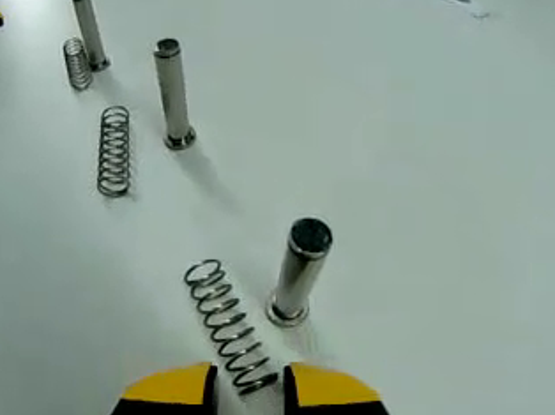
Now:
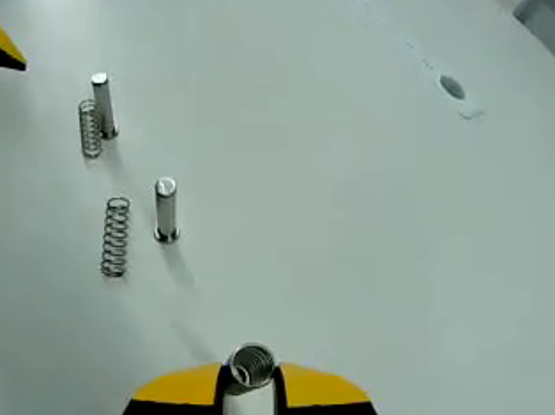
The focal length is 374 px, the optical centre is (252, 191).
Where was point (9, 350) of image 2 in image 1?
out of view
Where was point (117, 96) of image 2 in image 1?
[105, 38]
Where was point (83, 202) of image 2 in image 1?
[74, 131]
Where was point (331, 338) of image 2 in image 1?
[417, 226]
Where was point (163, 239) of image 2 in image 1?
[176, 144]
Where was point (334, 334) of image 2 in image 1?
[420, 221]
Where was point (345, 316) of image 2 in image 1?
[425, 199]
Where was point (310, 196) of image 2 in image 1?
[341, 85]
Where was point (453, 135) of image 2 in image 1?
[470, 29]
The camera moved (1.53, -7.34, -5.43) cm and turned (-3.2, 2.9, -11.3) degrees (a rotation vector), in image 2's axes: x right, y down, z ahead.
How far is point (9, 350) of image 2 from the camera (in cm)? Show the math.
Match in image 1: out of view, so can't triangulate
Estimated depth: about 18.0 cm
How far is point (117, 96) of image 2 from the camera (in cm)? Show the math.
Match in image 1: (105, 38)
Lens distortion: too large to triangulate
Estimated depth: about 30.2 cm
